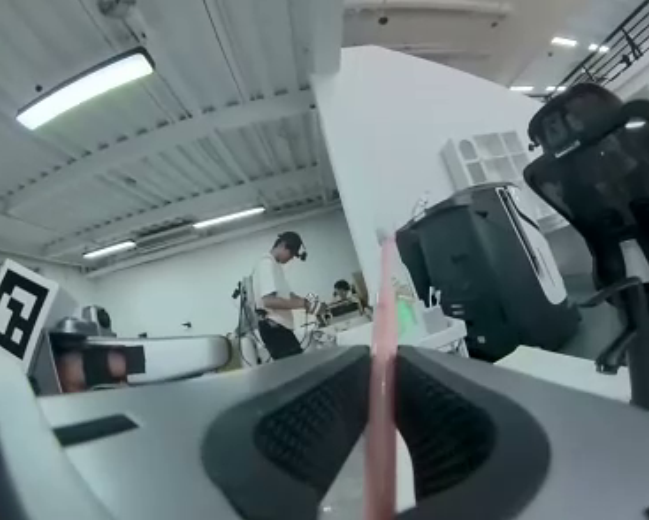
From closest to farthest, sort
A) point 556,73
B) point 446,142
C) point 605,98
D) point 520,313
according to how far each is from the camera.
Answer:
point 605,98 → point 520,313 → point 446,142 → point 556,73

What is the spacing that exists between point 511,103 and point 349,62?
2.308 metres

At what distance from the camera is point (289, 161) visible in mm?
3725

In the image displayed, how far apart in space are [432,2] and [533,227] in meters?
5.675

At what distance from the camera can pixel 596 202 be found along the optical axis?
569 mm

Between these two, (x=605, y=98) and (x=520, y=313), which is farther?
(x=520, y=313)

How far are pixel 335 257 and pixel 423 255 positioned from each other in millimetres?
3149

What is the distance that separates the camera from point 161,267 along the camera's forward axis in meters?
5.070

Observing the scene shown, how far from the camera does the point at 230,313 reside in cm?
498.7

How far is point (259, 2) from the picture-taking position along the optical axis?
1331 millimetres

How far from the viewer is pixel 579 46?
306.5cm

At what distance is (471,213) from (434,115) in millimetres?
2118

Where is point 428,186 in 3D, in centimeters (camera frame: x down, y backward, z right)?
(-74.6, -252.0, 105.5)

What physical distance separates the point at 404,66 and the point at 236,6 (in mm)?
2354

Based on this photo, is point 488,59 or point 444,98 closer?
point 444,98

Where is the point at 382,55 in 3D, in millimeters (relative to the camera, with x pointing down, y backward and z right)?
(-2656, -2828, 653)

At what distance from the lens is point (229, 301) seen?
16.434 ft

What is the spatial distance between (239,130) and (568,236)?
3.756 m

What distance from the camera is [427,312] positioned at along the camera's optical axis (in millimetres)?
975

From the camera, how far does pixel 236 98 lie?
225.1 centimetres

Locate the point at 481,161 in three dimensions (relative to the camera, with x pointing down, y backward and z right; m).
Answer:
(-1.006, -2.329, 1.613)

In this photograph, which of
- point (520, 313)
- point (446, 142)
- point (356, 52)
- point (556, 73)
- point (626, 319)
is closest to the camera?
point (626, 319)

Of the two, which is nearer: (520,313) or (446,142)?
(520,313)
